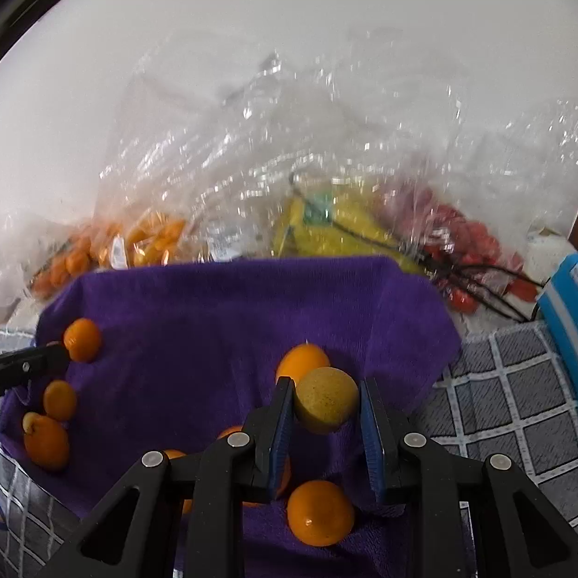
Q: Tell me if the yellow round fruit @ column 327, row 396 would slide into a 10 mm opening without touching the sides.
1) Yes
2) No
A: 2)
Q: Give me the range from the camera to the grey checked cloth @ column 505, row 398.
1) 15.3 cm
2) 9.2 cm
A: 1)
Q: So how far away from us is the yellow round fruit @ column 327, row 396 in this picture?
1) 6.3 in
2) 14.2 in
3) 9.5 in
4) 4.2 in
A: 4)
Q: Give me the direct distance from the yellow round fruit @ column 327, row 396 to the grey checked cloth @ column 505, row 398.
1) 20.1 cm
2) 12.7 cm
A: 2)
